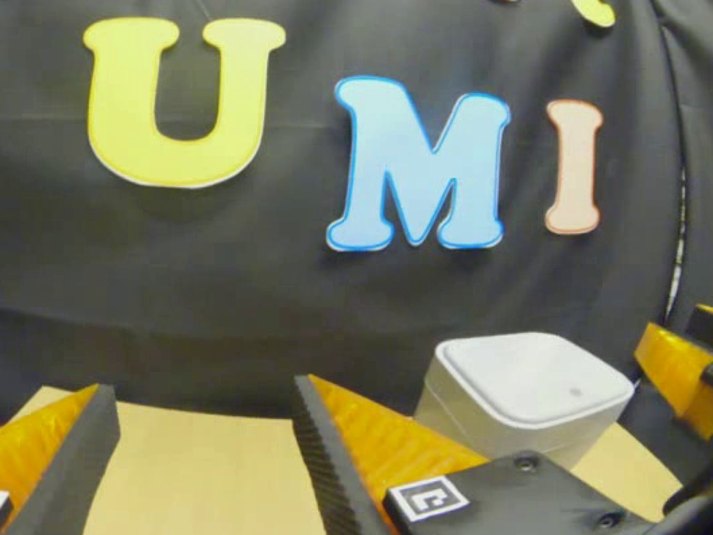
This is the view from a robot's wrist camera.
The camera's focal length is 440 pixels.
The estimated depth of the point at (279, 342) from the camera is 0.592 meters.
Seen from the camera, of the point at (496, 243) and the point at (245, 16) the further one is the point at (496, 243).
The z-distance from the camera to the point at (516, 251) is 0.587 meters.
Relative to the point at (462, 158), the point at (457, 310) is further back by 0.080 meters.
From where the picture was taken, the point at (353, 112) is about 0.489 meters away.
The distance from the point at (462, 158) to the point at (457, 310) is 0.233 meters.
